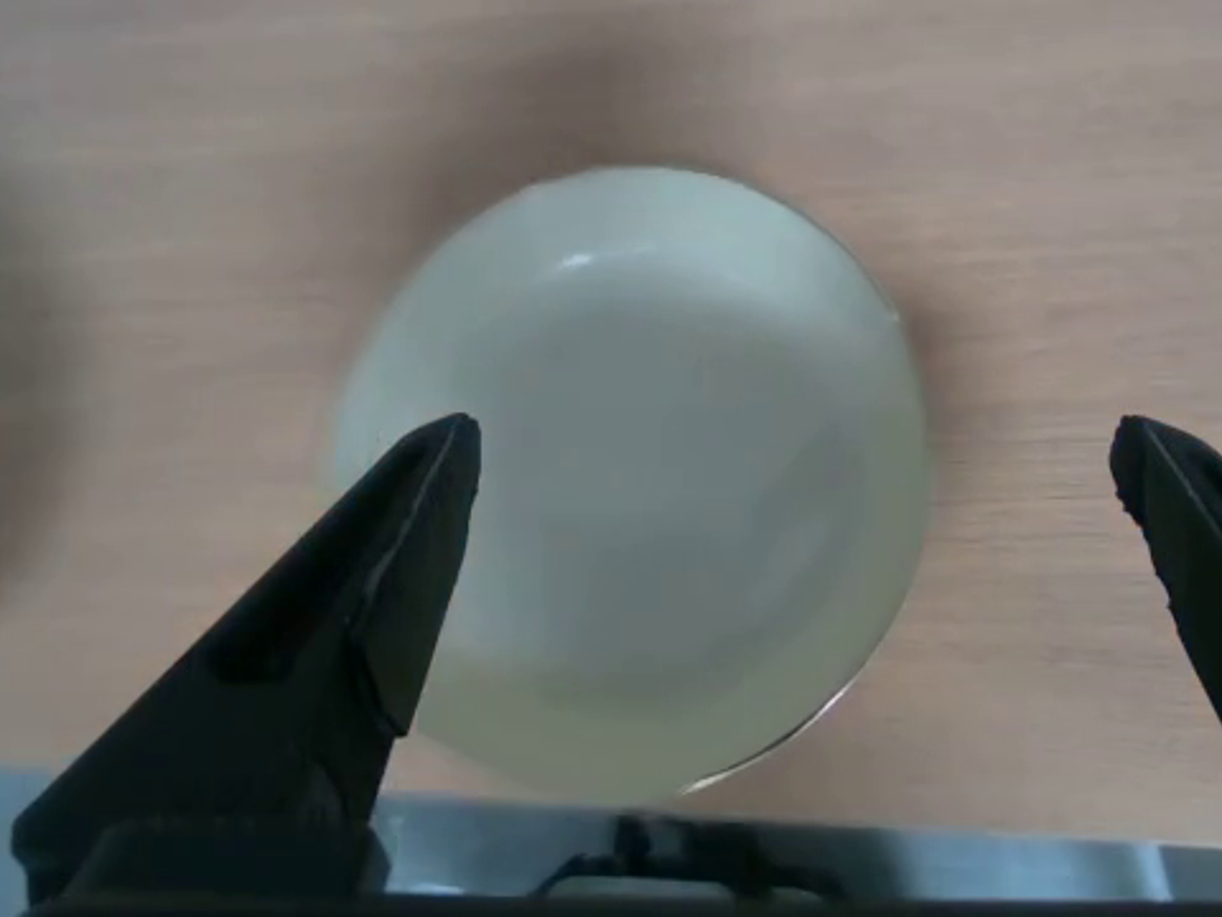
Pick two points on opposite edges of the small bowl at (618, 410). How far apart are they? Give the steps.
Actual size ≈ 16.6 cm
Opposite edges: (538, 184), (745, 762)
Size in pixels = √((745 − 538)² + (762 − 184)²) = 614 px
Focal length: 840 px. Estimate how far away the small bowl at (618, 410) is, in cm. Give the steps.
Depth = focal length × actual size / size in pixels = 840 × 16.6 / 614 = 22.7 cm
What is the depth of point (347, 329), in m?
0.249
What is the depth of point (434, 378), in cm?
23.6
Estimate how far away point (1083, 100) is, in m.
0.224
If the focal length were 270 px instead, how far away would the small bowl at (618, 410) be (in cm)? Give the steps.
Depth = focal length × actual size / size in pixels = 270 × 16.6 / 614 = 7.3 cm
